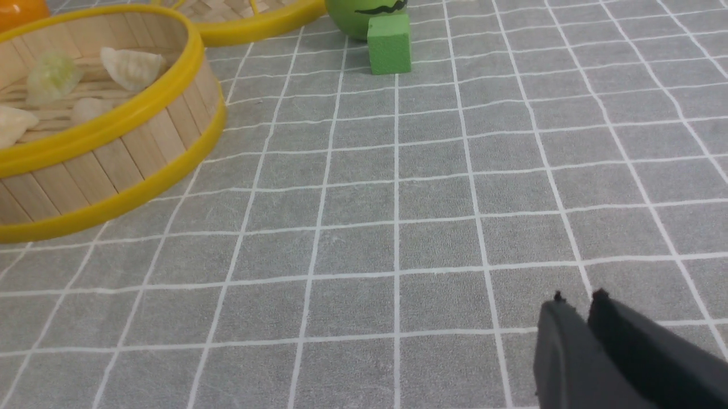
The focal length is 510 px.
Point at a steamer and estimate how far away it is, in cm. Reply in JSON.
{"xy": [108, 165], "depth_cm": 33.1}
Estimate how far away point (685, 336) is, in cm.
23.6
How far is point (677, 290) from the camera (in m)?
0.254
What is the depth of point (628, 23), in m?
0.457
